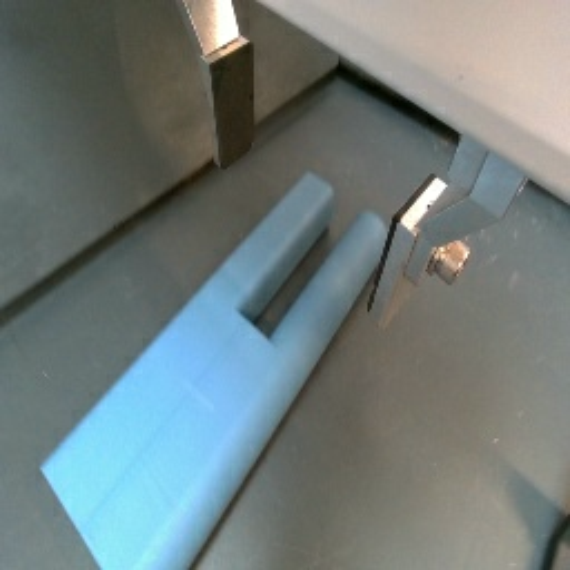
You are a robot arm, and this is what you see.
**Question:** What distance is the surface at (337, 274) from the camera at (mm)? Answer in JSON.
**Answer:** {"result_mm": 154}

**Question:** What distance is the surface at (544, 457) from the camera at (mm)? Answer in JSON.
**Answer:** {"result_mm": 135}

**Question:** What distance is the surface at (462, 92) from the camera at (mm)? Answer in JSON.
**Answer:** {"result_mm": 61}

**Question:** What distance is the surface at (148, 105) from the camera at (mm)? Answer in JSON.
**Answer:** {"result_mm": 190}

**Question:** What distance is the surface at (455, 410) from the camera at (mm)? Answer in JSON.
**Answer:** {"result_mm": 144}

